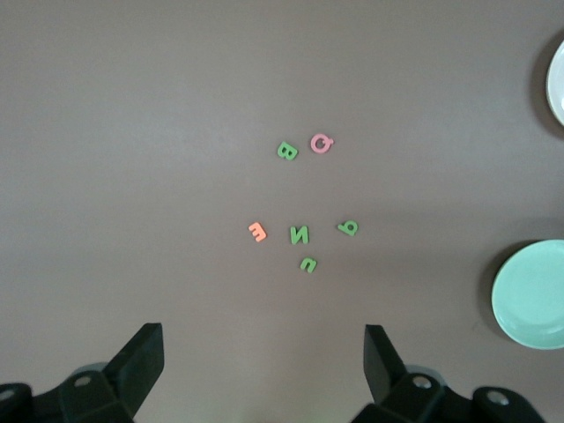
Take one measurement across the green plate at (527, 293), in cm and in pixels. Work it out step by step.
Real span ≈ 17.7 cm
Edge pixels: (527, 247), (527, 345)
Apparent span = 345 - 247 = 98 px
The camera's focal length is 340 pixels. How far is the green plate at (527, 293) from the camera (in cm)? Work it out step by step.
Distance = focal length * real span / apparent span = 340 * 17.7 / 98 = 61.4 cm
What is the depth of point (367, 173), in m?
0.60
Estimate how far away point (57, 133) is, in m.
0.62
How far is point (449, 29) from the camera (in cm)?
56.5
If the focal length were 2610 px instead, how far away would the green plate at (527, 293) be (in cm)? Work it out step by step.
Distance = focal length * real span / apparent span = 2610 * 17.7 / 98 = 471.4 cm
